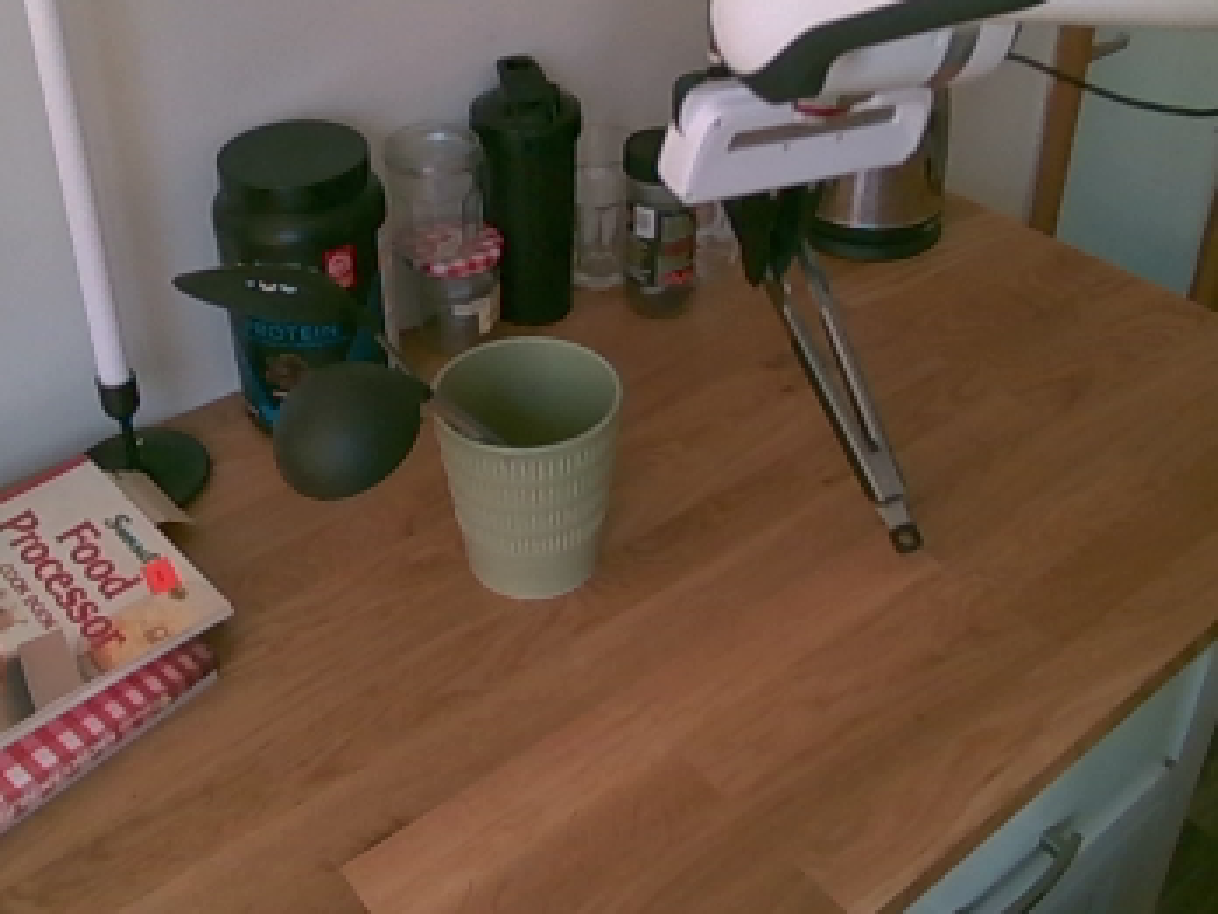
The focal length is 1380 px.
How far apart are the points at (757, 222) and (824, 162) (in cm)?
6.4
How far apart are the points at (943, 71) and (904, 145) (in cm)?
20.9
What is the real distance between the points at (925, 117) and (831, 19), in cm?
29.5
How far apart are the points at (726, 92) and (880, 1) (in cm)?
23.4
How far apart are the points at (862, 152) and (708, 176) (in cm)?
12.6
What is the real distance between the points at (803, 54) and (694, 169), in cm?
19.4
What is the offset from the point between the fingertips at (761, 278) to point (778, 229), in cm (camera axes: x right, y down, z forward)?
0.6, -3.6, -4.2
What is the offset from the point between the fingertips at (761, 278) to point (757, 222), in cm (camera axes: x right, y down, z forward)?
-1.0, -4.0, -5.0
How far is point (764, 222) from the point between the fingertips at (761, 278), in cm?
6.7
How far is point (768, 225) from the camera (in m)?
0.980
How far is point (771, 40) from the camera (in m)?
0.733
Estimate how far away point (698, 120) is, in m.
0.889
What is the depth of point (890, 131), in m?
0.964
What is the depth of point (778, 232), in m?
1.002
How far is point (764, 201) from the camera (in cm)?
96.3
